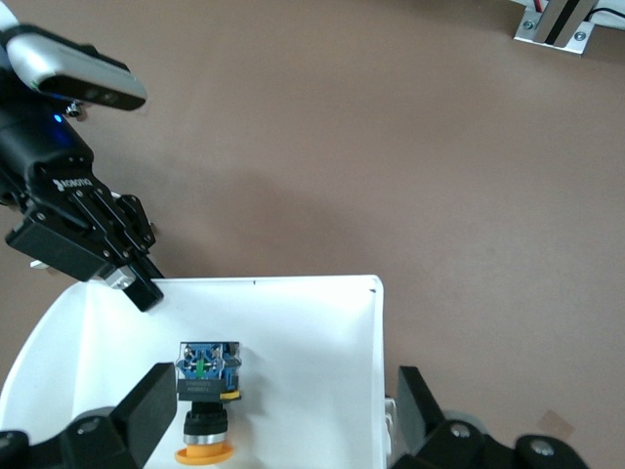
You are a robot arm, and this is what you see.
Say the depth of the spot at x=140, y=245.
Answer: 300 mm.
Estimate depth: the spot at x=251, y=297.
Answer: Approximately 289 mm.
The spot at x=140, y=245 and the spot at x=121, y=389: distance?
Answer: roughly 119 mm
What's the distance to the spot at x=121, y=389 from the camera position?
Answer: About 305 mm from the camera.
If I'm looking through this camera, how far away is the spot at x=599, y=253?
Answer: It's 419 mm away.
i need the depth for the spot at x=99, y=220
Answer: Estimated at 278 mm.
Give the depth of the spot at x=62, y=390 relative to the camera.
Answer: I'd estimate 291 mm.
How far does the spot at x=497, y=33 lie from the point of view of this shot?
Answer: Roughly 483 mm from the viewpoint.
